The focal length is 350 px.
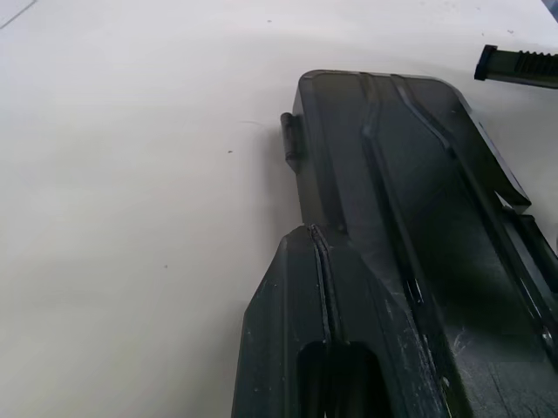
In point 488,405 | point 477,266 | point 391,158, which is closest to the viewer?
point 488,405

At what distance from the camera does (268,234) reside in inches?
4.86

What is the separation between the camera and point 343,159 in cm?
12.1

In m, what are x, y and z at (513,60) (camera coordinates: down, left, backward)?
(-0.068, -0.106, -0.151)

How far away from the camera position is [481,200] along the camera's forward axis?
11.8 cm

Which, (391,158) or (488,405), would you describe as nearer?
(488,405)

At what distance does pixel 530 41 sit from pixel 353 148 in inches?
9.04

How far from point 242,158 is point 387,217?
67 mm

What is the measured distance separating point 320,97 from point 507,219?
83 millimetres

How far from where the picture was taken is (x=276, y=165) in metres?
0.146

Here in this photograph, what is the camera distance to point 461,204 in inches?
4.56

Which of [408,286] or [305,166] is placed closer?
[408,286]

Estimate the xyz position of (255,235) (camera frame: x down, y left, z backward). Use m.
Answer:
(0.008, 0.008, -0.122)

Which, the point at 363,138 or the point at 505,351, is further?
the point at 363,138

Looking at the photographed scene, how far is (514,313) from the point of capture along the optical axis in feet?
0.304

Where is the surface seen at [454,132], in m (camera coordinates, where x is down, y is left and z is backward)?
(-0.033, -0.072, -0.138)

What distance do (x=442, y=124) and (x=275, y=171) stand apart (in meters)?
0.071

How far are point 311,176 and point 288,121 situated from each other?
1.34 inches

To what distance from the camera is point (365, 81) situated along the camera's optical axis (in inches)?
6.01

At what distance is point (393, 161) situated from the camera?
123mm

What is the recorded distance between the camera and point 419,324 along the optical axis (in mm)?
87

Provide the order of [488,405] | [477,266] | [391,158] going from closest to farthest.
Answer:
1. [488,405]
2. [477,266]
3. [391,158]

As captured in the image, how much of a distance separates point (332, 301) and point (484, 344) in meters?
0.052
